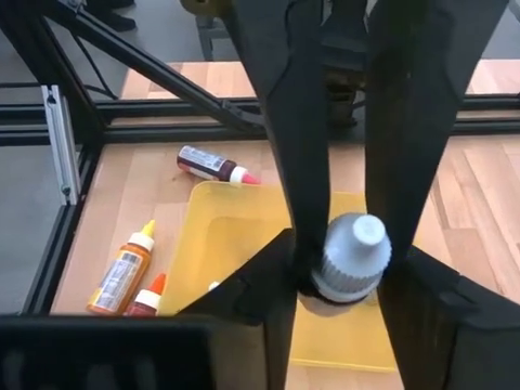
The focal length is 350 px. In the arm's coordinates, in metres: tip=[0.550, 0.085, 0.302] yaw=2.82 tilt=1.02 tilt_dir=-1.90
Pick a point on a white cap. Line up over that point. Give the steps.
White cap: pixel (348, 275)
Spot straight below the gripper: below the image
Offset right in the image ≈ 0.000 m
Offset up in the image ≈ -0.019 m, after correcting for the viewing angle (in raw pixels, the point is above the landing spot)
Image right, in the arm's axes = (cos(yaw), sin(yaw)) = (cos(2.82), sin(2.82)) = (-0.949, 0.316)
Image up, in the arm's axes = (-sin(yaw), cos(yaw)) = (-0.316, -0.949)
Move = offset right × image right + offset up × image up = 0.000 × (-0.949, 0.316) + (-0.019) × (-0.316, -0.949) = (0.006, 0.018) m
Target = tip + move = (0.550, 0.085) + (0.006, 0.018) = (0.556, 0.103) m
Length of the move = √(0.006² + 0.018²) = 0.019 m
Lined up before moving (within 0.02 m)? 0.019 < 0.02, so yes
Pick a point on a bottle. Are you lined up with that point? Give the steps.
Bottle: pixel (107, 303)
Spot straight below the gripper: below the image
Offset right in the image ≈ -0.205 m
Offset up in the image ≈ 0.078 m
Image right, in the arm's axes = (cos(yaw), sin(yaw)) = (cos(2.82), sin(2.82)) = (-0.949, 0.316)
Image up, in the arm's axes = (-sin(yaw), cos(yaw)) = (-0.316, -0.949)
Move = offset right × image right + offset up × image up = -0.205 × (-0.949, 0.316) + 0.078 × (-0.316, -0.949) = (0.170, -0.139) m
Target = tip + move = (0.550, 0.085) + (0.170, -0.139) = (0.720, -0.054) m
Length of the move = √(0.170² + (-0.139)²) = 0.220 m
Lined up (within 0.02 m)? 0.220 ≥ 0.02, so no
